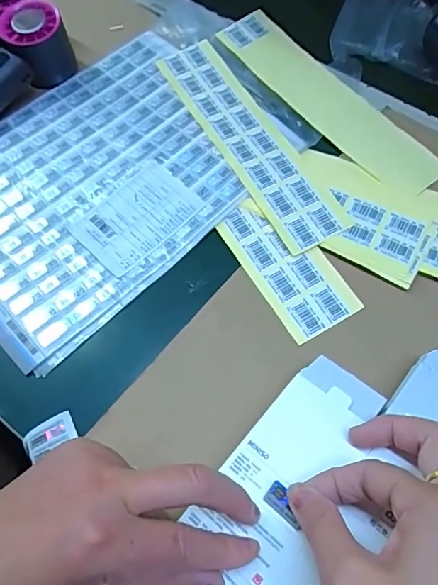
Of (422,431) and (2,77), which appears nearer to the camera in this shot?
(422,431)

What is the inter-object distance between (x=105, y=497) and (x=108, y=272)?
19.7 centimetres

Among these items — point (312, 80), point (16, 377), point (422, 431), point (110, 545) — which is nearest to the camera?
point (110, 545)

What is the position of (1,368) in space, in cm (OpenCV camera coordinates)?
(-16.0, 5.6, 33.3)

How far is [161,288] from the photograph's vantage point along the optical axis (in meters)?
0.36

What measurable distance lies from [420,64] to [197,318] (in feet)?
1.19

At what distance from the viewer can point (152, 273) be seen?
0.37 m

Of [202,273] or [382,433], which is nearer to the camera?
[382,433]

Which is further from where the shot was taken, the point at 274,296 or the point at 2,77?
the point at 2,77

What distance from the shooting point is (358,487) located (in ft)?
0.79

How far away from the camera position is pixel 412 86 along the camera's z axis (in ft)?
1.58

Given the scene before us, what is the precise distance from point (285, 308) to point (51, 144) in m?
0.27

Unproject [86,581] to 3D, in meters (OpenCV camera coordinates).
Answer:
(-0.057, 0.125, 0.194)

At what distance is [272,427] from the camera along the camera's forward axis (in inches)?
11.27

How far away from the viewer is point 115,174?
411 mm

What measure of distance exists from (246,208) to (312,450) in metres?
0.20

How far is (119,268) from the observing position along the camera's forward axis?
0.37 metres

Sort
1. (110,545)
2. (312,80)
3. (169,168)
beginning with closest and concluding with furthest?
(110,545), (169,168), (312,80)

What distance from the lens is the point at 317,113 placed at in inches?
17.46

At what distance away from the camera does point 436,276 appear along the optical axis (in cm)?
35.8

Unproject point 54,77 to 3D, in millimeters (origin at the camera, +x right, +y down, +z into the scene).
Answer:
(-163, -212, 458)

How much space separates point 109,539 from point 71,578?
0.88 inches

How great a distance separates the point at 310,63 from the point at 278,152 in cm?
12.6
